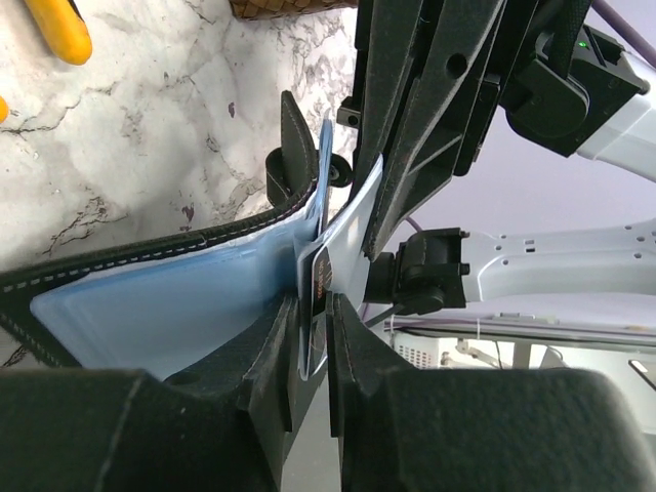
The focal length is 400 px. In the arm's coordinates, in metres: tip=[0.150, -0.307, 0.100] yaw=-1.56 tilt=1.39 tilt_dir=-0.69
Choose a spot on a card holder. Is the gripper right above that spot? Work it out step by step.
Card holder: pixel (46, 277)
Spot straight below the gripper: (122, 293)
Error right in the image ≈ -0.066 m
Error up in the image ≈ 0.014 m
Image right, in the arm's axes = (cos(yaw), sin(yaw)) = (cos(-1.56), sin(-1.56)) = (0.011, -1.000)
Image up, in the arm's axes = (-sin(yaw), cos(yaw)) = (1.000, 0.011)
Move = error right × image right + error up × image up = -0.066 × (0.011, -1.000) + 0.014 × (1.000, 0.011) = (0.013, 0.066) m
New position = tip + move = (0.150, -0.307) + (0.013, 0.066) = (0.163, -0.241) m
Distance to move = √(0.013² + 0.066²) = 0.067 m
Lined up (within 0.02 m)? 0.067 ≥ 0.02, so no
